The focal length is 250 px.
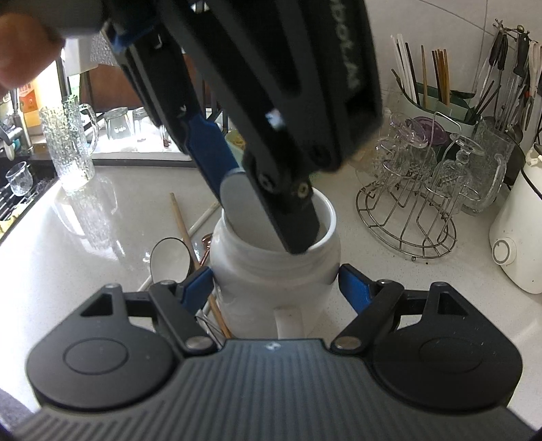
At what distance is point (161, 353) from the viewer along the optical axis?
2.02 inches

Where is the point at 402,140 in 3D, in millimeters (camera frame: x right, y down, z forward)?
(170, -101, 282)

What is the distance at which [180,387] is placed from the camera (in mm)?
43

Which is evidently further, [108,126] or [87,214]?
[108,126]

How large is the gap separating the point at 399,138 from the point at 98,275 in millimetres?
405

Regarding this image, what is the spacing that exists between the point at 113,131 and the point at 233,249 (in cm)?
47.5

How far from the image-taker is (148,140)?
0.428 m

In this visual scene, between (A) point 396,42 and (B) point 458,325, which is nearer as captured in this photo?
(B) point 458,325

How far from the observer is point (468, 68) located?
337 mm

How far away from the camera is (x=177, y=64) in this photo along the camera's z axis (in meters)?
0.093

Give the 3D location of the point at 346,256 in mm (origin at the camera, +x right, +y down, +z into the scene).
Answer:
(87, 42, 282)

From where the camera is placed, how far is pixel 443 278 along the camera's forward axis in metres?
0.256

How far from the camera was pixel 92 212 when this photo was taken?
310 millimetres

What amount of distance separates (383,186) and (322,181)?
0.099 metres

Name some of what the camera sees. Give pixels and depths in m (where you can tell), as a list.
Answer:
- white jar (273, 270): 0.112 m
- glass pitcher (70, 144)
- utensil holder (437, 93): 0.351 m

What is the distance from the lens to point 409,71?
0.304 m

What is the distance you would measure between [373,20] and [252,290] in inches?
19.39

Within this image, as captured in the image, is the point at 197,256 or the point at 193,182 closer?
the point at 197,256
